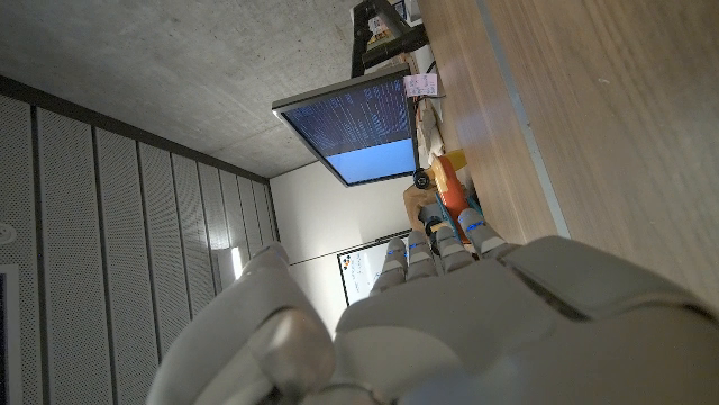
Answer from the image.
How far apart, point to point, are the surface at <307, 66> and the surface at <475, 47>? 1.25 meters
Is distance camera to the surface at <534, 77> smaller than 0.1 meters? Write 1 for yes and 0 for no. 0
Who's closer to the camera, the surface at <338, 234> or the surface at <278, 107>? the surface at <278, 107>
